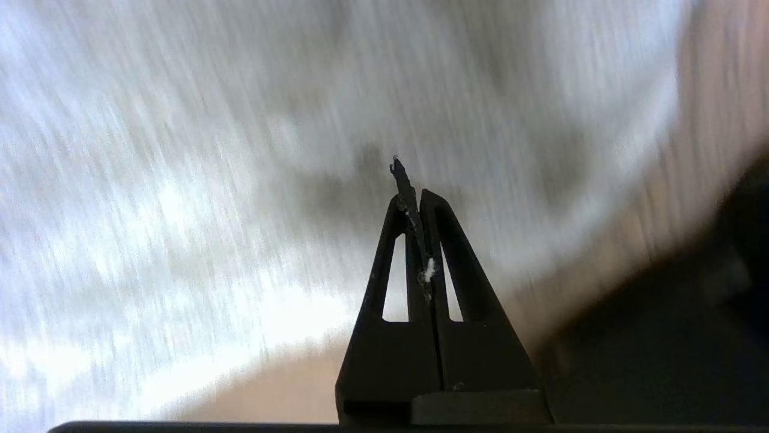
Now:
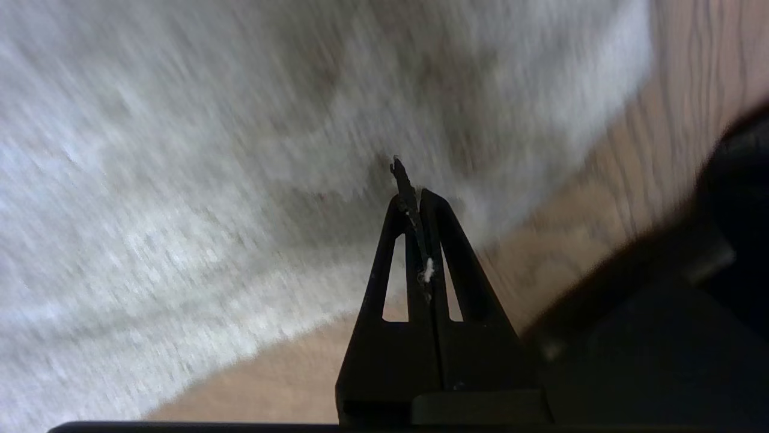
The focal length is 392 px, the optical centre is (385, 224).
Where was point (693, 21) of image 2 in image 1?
[721, 79]
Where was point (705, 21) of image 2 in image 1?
[732, 80]
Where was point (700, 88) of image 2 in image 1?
[725, 134]
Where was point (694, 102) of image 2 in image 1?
[719, 146]
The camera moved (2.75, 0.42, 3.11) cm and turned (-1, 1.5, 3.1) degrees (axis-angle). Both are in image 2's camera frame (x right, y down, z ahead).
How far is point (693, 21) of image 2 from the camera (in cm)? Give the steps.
Match in image 1: (721, 79)
Lens distortion: small
With the camera's turn undone = (721, 79) rotated by (1, -1.5, -3.1) degrees = (698, 57)
Shift in y = 57 - 21 = 36 px
Pixels from centre = 57 - 224 = -167 px
Depth = (focal length * move down - pixels from centre * move ahead) / shift = (392 * 0.42 - (-167) * 3.11) / 36 = (164.64 - (-519.37)) / 36 = 684.01 / 36 = 19.0 cm
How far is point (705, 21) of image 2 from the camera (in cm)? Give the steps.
Match in image 1: (732, 80)
Lens distortion: small
With the camera's turn undone = (732, 80) rotated by (1, -1.5, -3.1) degrees = (708, 57)
Shift in y = 57 - 21 = 36 px
Pixels from centre = 57 - 224 = -167 px
Depth = (focal length * move down - pixels from centre * move ahead) / shift = (392 * 0.42 - (-167) * 3.11) / 36 = (164.64 - (-519.37)) / 36 = 684.01 / 36 = 19.0 cm
